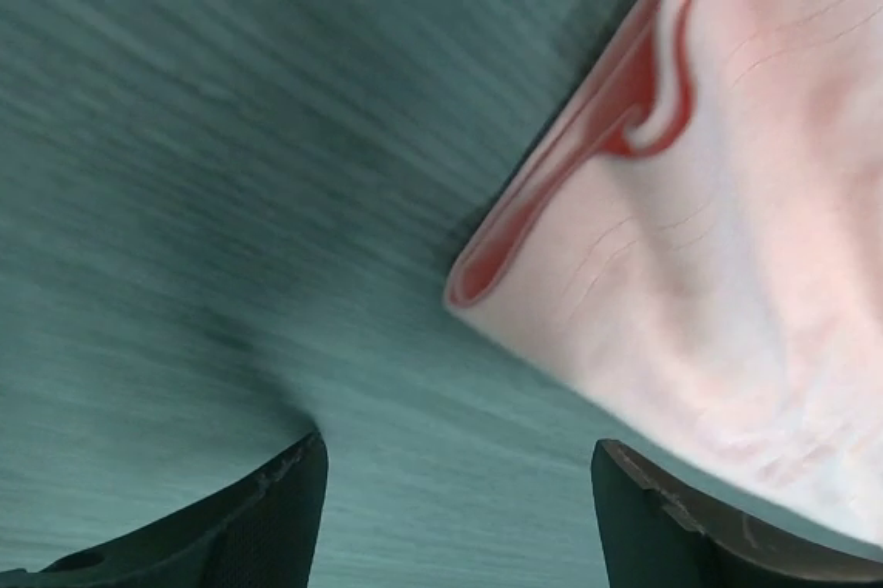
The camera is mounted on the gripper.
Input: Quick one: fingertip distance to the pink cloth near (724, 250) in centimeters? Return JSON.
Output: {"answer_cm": 8.8}
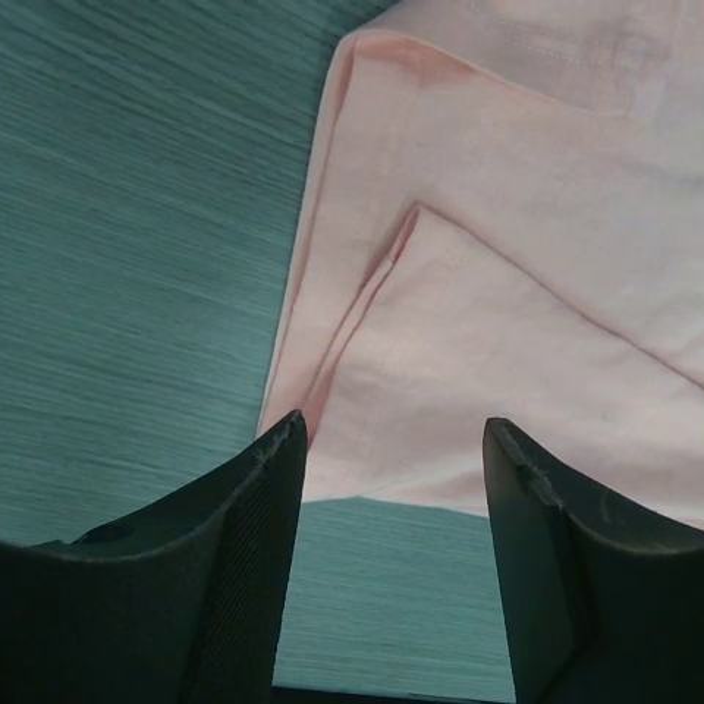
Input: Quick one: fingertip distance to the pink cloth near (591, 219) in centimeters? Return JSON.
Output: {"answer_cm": 14.3}
